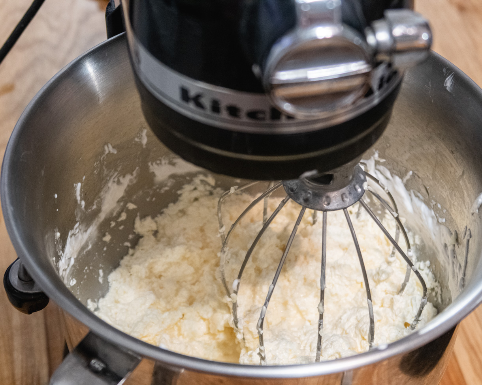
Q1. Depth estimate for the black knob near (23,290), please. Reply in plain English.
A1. Estimated at 14.8 inches.

